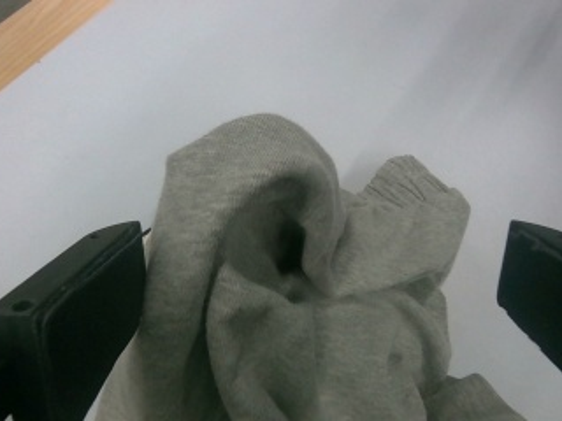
please estimate depth for the garment near 304,290
[meters]
The camera is 0.149 metres from the garment near 304,290.
Please report the distance between the lens and the point at 158,88. [meters]
I'd estimate 0.326 metres.
Depth estimate for the point at 125,164, please. [meters]
Close to 0.301 metres.
What distance is there between the garment near 304,290 and the point at 53,132? [meters]
About 0.272 metres apart.
